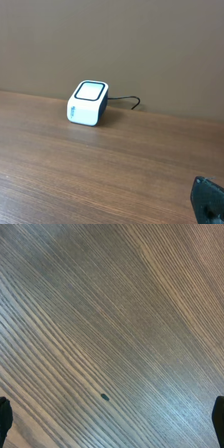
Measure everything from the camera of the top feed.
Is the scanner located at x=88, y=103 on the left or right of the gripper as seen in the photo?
left
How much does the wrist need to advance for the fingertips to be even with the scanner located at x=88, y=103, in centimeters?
41.7
